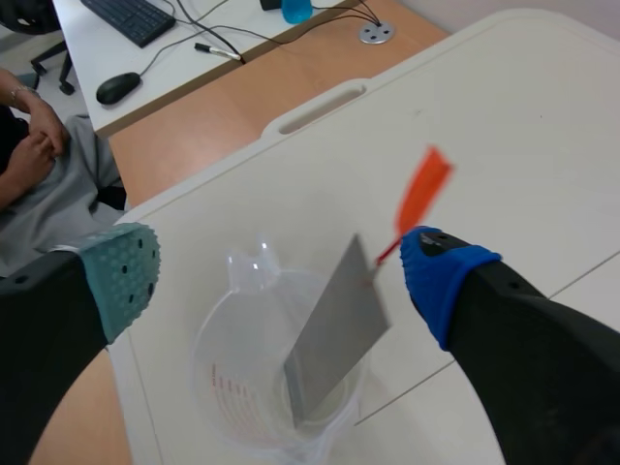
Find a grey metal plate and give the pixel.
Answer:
(335,334)

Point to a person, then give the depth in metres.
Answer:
(40, 165), 0.894 metres

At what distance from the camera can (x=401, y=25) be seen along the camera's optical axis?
794 mm

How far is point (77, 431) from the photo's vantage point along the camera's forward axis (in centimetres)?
48.3

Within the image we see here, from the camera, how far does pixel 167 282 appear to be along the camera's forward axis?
1.079 ft

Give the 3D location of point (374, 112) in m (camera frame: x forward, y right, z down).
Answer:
(0.384, 0.060, -0.119)

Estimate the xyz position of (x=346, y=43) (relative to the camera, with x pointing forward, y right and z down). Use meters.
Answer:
(0.798, 0.065, -0.397)

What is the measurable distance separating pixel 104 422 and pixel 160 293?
0.28m

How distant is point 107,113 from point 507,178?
2.677 ft

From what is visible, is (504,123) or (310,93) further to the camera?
(310,93)

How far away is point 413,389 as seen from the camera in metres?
0.26

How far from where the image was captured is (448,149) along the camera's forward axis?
34.7cm

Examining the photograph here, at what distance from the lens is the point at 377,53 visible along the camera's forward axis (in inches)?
30.08

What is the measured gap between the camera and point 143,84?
2.764 ft

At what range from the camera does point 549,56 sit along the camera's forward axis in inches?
14.94

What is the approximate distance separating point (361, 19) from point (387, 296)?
74.6 centimetres

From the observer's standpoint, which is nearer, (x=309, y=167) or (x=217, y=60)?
(x=309, y=167)

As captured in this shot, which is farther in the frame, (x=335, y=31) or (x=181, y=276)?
(x=335, y=31)

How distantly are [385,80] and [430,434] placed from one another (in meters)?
0.33
